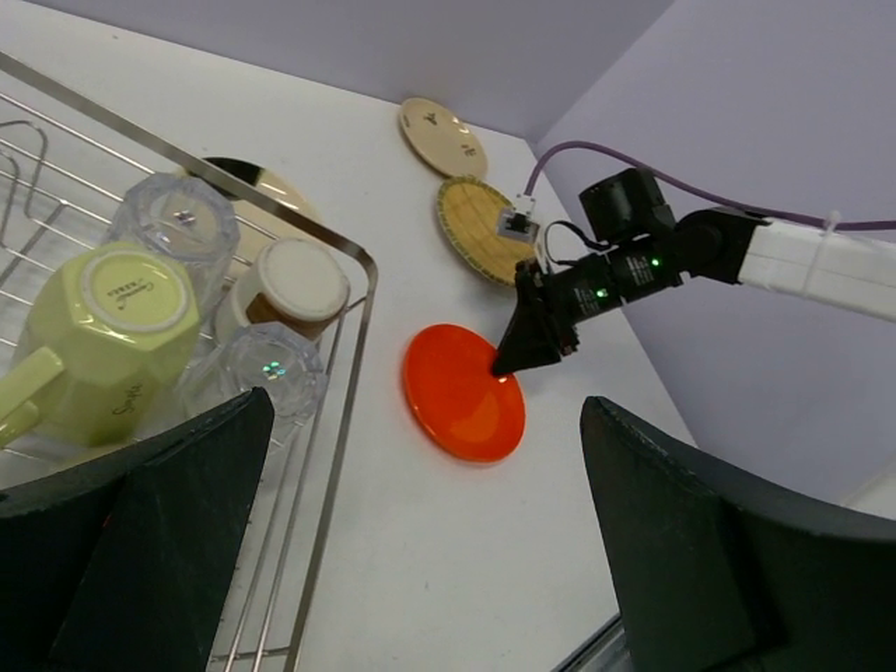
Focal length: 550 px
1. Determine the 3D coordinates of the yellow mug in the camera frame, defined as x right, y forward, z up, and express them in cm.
-15.6, 25.2, 0.3
